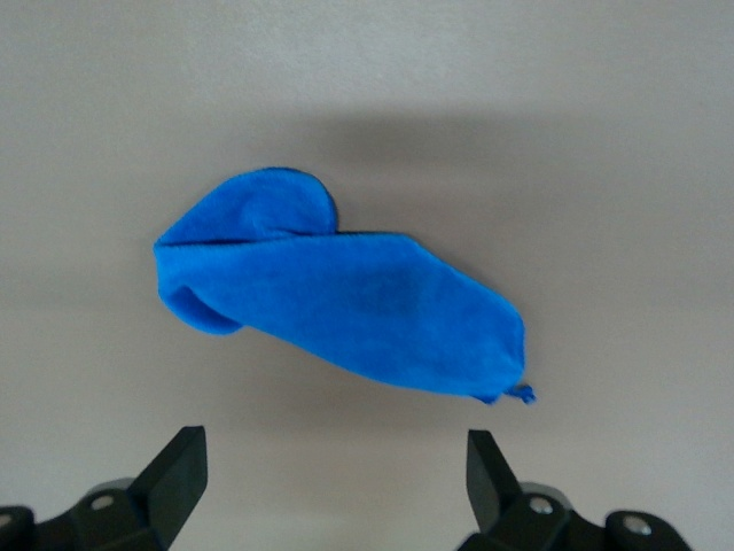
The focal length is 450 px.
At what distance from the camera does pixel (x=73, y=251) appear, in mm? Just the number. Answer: 323
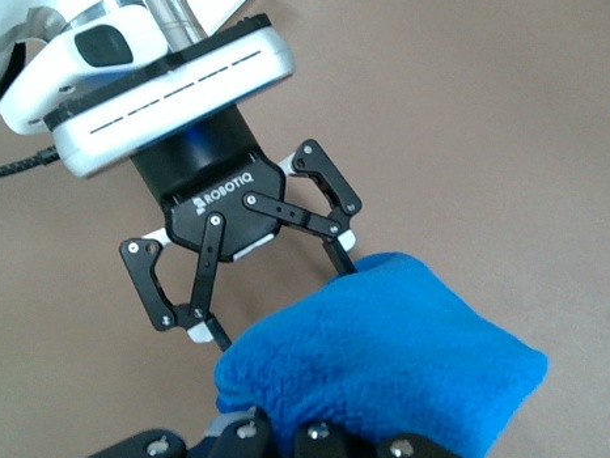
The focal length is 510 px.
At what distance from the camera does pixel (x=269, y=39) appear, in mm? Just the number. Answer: 241
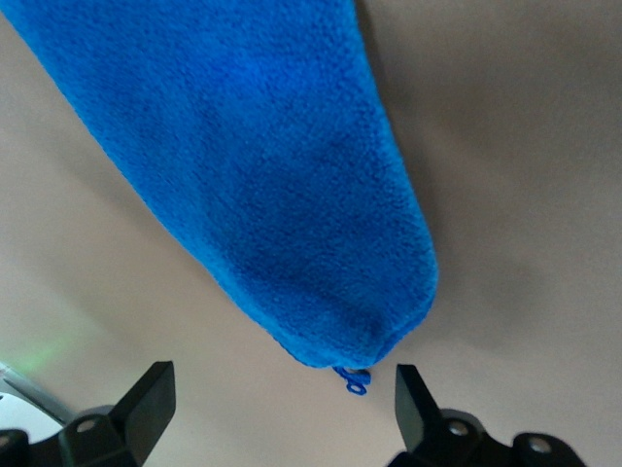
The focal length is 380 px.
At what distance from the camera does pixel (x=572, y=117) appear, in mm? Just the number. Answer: 102
